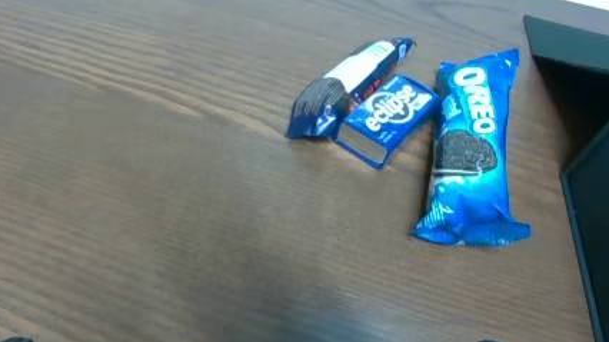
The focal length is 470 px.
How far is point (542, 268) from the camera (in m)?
0.270
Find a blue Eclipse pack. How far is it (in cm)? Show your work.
Pixel: (403, 105)
Opposite edges: (367, 99), (405, 137)
Apparent span = sqrt((405 - 367)^2 + (137 - 99)^2) = 54 px
Physical span ≈ 3.6 cm
Distance from the camera = focal length * physical span / apparent span = 470 * 3.6 / 54 = 31.3 cm
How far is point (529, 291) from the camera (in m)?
0.258
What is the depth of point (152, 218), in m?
0.261
